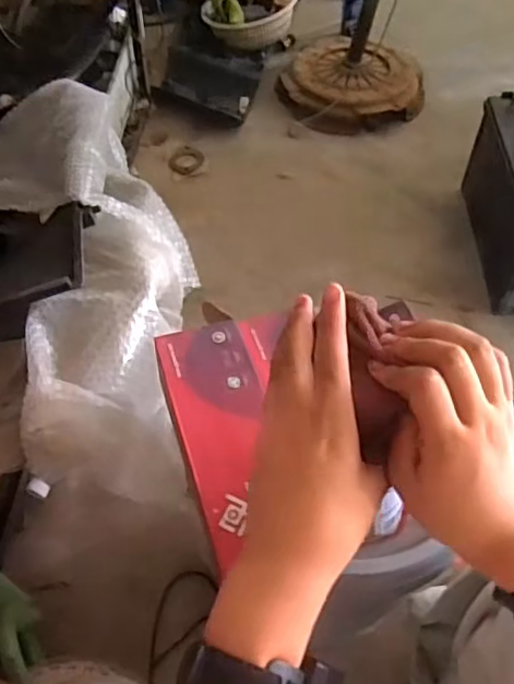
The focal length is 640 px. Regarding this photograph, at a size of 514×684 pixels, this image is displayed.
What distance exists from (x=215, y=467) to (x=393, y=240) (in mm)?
900

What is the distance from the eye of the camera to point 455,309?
3.939 feet

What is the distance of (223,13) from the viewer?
1640 mm

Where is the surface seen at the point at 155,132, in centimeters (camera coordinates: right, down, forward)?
(-24.3, -50.1, 153.1)

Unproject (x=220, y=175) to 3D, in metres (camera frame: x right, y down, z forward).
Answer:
(-0.081, -0.372, 1.432)

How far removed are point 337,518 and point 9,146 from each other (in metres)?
0.94

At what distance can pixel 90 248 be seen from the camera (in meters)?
0.87

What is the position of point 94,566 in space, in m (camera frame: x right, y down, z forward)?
(-0.239, 0.330, 0.931)

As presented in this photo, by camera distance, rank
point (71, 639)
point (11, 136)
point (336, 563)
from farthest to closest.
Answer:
point (11, 136) > point (71, 639) > point (336, 563)

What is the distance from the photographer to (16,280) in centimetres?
79.6

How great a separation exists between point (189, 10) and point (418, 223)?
90.9cm

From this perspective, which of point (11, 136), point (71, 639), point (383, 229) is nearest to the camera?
point (71, 639)

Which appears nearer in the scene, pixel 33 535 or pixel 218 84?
pixel 33 535

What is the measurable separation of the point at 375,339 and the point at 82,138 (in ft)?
2.38

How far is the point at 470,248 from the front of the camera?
4.231ft

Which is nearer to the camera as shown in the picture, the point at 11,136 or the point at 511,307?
the point at 11,136

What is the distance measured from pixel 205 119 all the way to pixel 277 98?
18.6cm

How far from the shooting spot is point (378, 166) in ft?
4.67

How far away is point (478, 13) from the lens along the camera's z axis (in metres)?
2.00

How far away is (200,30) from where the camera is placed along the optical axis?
1735mm

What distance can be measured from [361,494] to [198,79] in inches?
58.59

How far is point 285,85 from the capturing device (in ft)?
5.20
